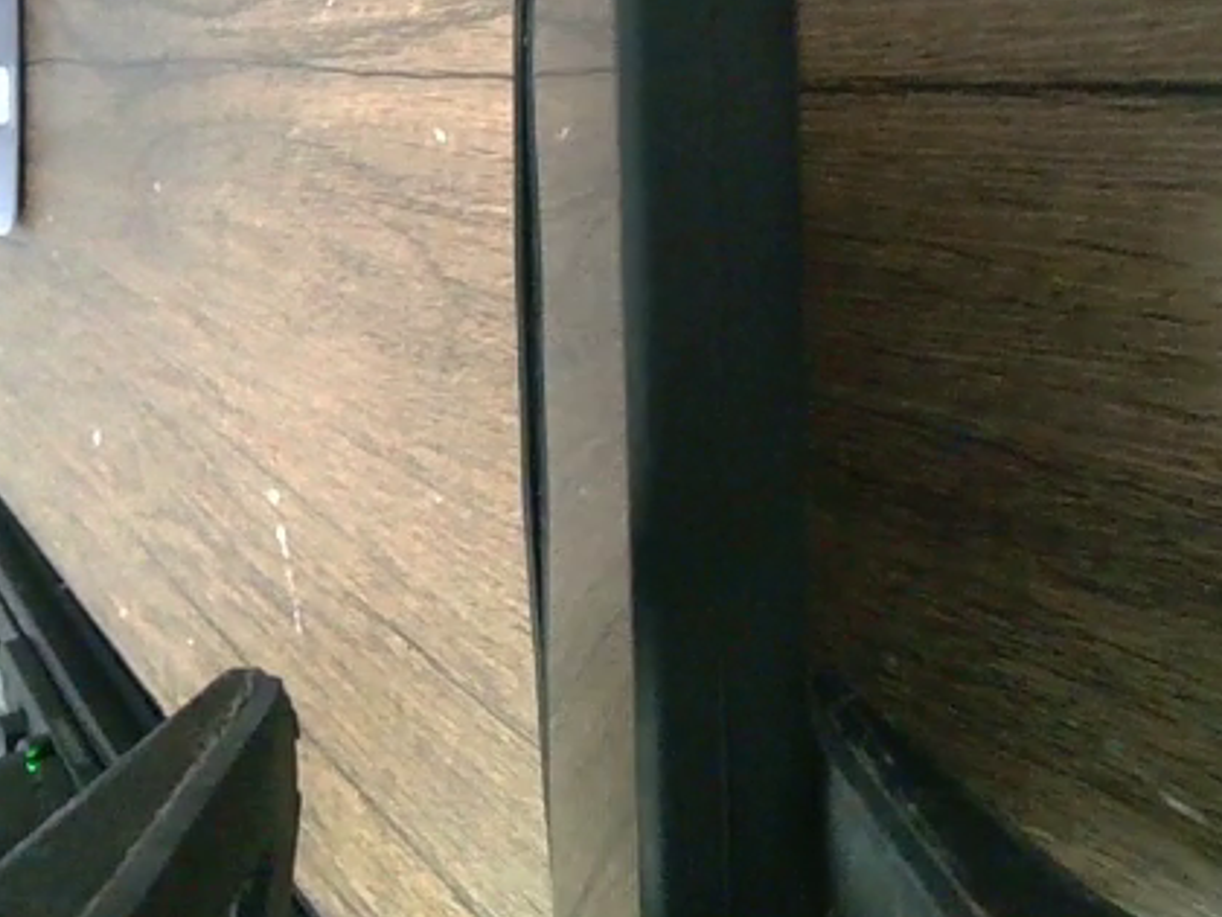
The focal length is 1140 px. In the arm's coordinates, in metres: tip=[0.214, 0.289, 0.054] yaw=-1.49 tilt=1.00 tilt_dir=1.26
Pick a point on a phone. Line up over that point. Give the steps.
Phone: pixel (664, 388)
Going straight down, the gripper lands at: (854, 638)
Gap right in the image ~ 0.022 m, ignoring height (the point only appears left of the landing spot because of the viewpoint)
Gap up in the image ~ 0.033 m
Image right, in the arm's axes = (cos(yaw), sin(yaw)) = (cos(-1.49), sin(-1.49)) = (0.081, -0.997)
Image up, in the arm's axes = (-sin(yaw), cos(yaw)) = (0.997, 0.081)
Move = gap right * image right + gap up * image up = 0.022 * (0.081, -0.997) + 0.033 * (0.997, 0.081) = (0.035, -0.019) m
New position = tip + move = (0.214, 0.289) + (0.035, -0.019) = (0.249, 0.270) m
Distance to move = sqrt(0.035**2 + (-0.019)**2) = 0.040 m
Lined up before the move (within 0.02 m)? 0.040 >= 0.02, so no
